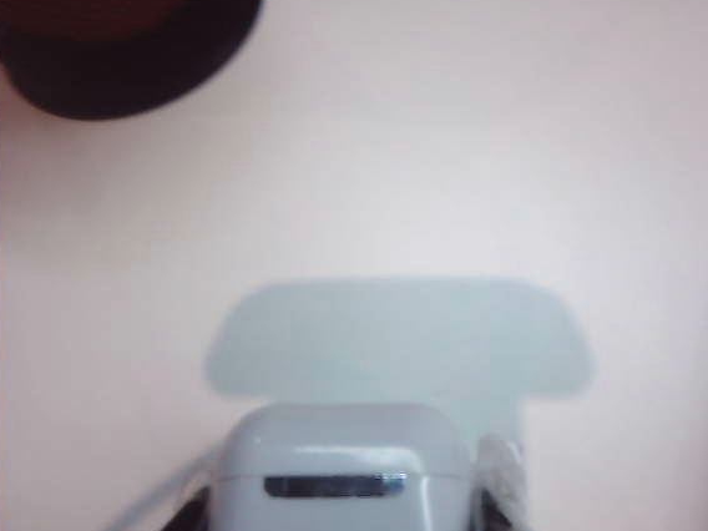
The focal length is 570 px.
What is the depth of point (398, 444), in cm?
9.7
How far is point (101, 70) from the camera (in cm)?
15.8
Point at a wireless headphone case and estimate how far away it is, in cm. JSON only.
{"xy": [344, 495], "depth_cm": 9.1}
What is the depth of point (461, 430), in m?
0.121
